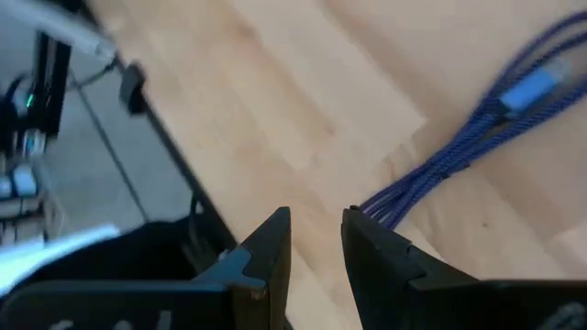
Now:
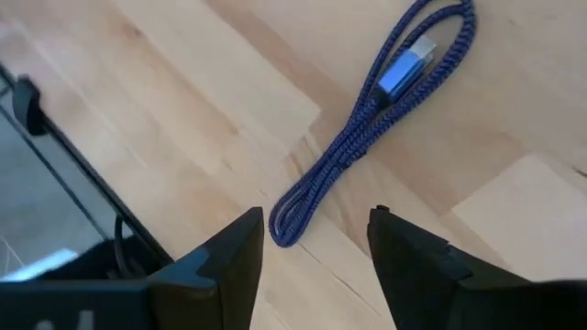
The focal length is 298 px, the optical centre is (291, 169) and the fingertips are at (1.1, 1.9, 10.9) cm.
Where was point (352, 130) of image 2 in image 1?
[461, 141]
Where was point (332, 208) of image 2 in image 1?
[421, 216]
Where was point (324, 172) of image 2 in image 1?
[422, 179]
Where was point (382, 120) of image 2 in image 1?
[496, 135]
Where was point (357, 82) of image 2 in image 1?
[471, 97]
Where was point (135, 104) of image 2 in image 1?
[233, 96]
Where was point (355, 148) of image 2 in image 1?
[460, 159]
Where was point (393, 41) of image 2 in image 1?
[522, 59]
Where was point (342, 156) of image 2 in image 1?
[444, 166]
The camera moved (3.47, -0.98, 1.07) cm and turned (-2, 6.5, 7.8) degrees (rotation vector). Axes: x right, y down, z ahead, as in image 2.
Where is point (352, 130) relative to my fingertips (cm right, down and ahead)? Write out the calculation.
Match in image 1: (461, 141)
Lens distortion: small
Corrected for the turn = (461, 141) rotated by (2, -6.5, -7.8) degrees = (414, 113)
Shift in x = 414 - 352 = 62 px
Pixels from centre = 414 - 291 = 123 px
Depth = (focal length × move right - pixels from centre × move ahead) / shift = (298 × 3.47 - 123 × 1.07) / 62 = (1034.06 - 131.61) / 62 = 902.45 / 62 = 14.6 cm
Right of the camera = (x - centre x) × depth / focal length = (352 - 291) × 14.6 / 298 = 3.0 cm
Down from the camera = (y - centre y) × depth / focal length = (130 - 169) × 14.6 / 298 = -1.9 cm
Offset = (right, down, depth) - fingertips = (3.0, -1.9, 14.6) - (1.1, 1.9, 10.9) = (1.9, -3.8, 3.7) cm
Between the fingers? no
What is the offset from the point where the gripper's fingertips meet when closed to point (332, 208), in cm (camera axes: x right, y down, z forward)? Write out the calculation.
Match in image 1: (421, 216)
Lens distortion: small
Corrected for the turn = (421, 216) rotated by (2, -6.5, -7.8) degrees = (386, 189)
Shift in x = 386 - 332 = 54 px
Pixels from centre = 386 - 291 = 95 px
Depth = (focal length × move right - pixels from centre × move ahead) / shift = (298 × 3.47 - 95 × 1.07) / 54 = (1034.06 - 101.65) / 54 = 932.41 / 54 = 17.3 cm
Right of the camera = (x - centre x) × depth / focal length = (332 - 291) × 17.3 / 298 = 2.4 cm
Down from the camera = (y - centre y) × depth / focal length = (208 - 169) × 17.3 / 298 = 2.3 cm
Offset = (right, down, depth) - fingertips = (2.4, 2.3, 17.3) - (1.1, 1.9, 10.9) = (1.3, 0.4, 6.4) cm
Between the fingers? no
